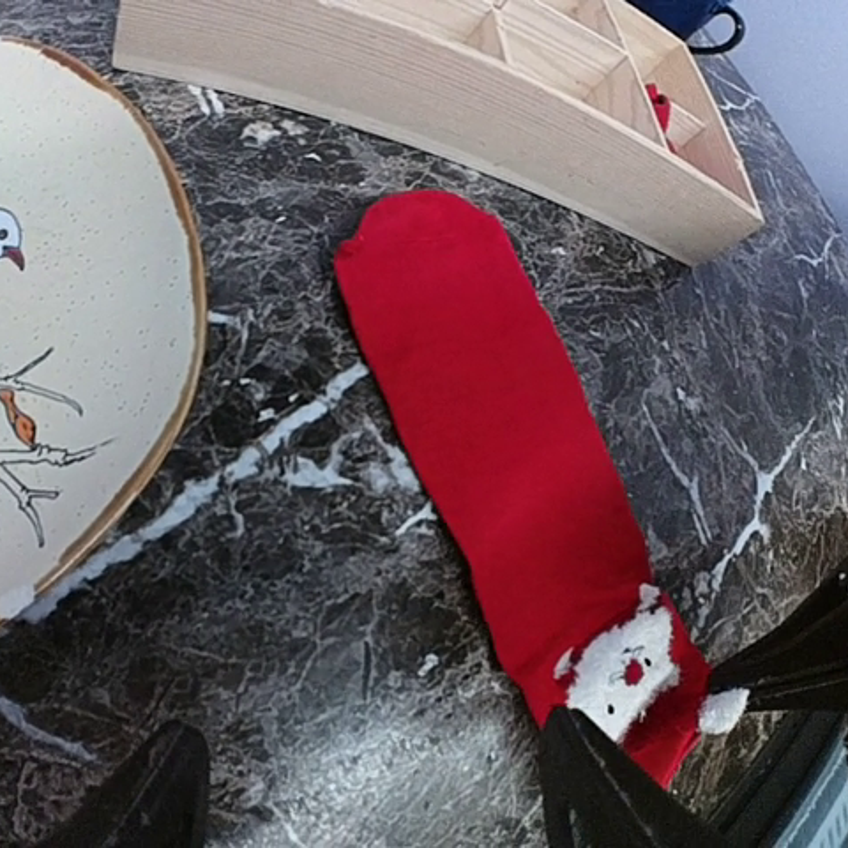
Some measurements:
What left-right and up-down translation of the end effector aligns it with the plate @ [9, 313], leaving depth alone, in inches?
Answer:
3.8 to the left; 2.1 up
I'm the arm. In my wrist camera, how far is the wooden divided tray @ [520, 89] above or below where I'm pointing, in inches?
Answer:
4.7 up
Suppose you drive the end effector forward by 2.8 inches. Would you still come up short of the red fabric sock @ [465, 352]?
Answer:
yes
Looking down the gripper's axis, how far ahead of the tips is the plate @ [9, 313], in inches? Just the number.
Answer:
3.2
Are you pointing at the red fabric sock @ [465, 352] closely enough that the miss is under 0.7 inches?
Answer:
no
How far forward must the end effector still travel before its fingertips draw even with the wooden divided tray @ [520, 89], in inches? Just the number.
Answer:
6.9
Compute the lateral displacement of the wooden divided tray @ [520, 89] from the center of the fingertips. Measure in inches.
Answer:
2.3 to the right
